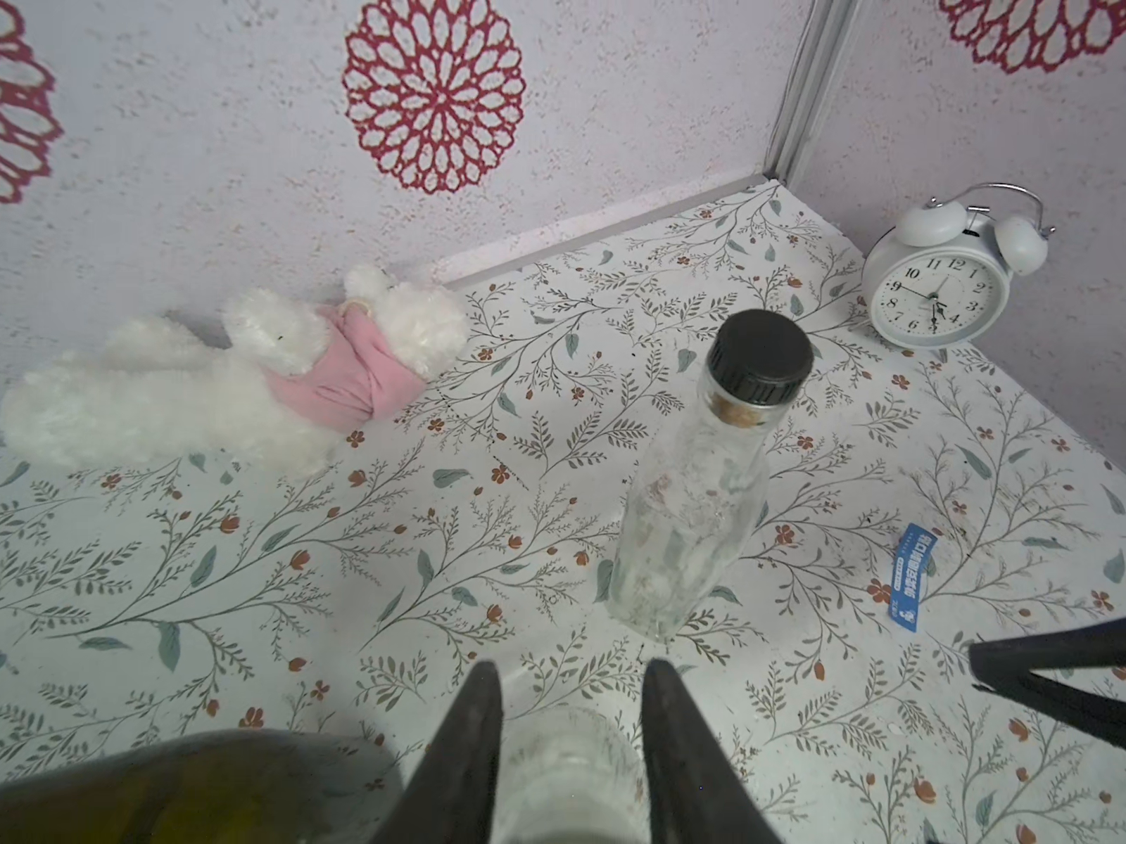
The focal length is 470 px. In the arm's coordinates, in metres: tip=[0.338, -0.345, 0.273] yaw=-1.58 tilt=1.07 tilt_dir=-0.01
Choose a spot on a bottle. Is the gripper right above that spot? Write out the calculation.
Bottle: at (698, 490)
Where the gripper would land: (578, 740)
Offset right in the image: about 0.048 m
Offset up in the image: about 0.072 m
Image right, in the arm's axes = (cos(yaw), sin(yaw)) = (cos(-1.58), sin(-1.58)) = (-0.009, -1.000)
Image up, in the arm's axes = (-sin(yaw), cos(yaw)) = (1.000, -0.009)
Move = offset right * image right + offset up * image up = 0.048 * (-0.009, -1.000) + 0.072 * (1.000, -0.009) = (0.072, -0.049) m
Goal = tip + move = (0.338, -0.345) + (0.072, -0.049) = (0.410, -0.394) m
Length of the move = sqrt(0.072^2 + (-0.049)^2) = 0.087 m
Lined up (within 0.02 m)? 0.087 >= 0.02, so no
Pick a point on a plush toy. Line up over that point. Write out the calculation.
Plush toy: at (313, 371)
Where the gripper would land: (578, 740)
Offset right in the image: about -0.186 m
Offset up in the image: about 0.201 m
Image right, in the arm's axes = (cos(yaw), sin(yaw)) = (cos(-1.58), sin(-1.58)) = (-0.009, -1.000)
Image up, in the arm's axes = (-sin(yaw), cos(yaw)) = (1.000, -0.009)
Move = offset right * image right + offset up * image up = -0.186 * (-0.009, -1.000) + 0.201 * (1.000, -0.009) = (0.203, 0.184) m
Goal = tip + move = (0.338, -0.345) + (0.203, 0.184) = (0.541, -0.161) m
Length of the move = sqrt(0.203^2 + 0.184^2) = 0.274 m
Already lined up (within 0.02 m)? 0.274 >= 0.02, so no
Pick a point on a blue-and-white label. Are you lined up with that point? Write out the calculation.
Blue-and-white label: at (918, 540)
Where the gripper would land: (578, 740)
Offset right in the image: about 0.265 m
Offset up in the image: about 0.120 m
Image right, in the arm's axes = (cos(yaw), sin(yaw)) = (cos(-1.58), sin(-1.58)) = (-0.009, -1.000)
Image up, in the arm's axes = (-sin(yaw), cos(yaw)) = (1.000, -0.009)
Move = offset right * image right + offset up * image up = 0.265 * (-0.009, -1.000) + 0.120 * (1.000, -0.009) = (0.118, -0.266) m
Goal = tip + move = (0.338, -0.345) + (0.118, -0.266) = (0.456, -0.611) m
Length of the move = sqrt(0.118^2 + (-0.266)^2) = 0.291 m
Lined up (within 0.02 m)? 0.291 >= 0.02, so no
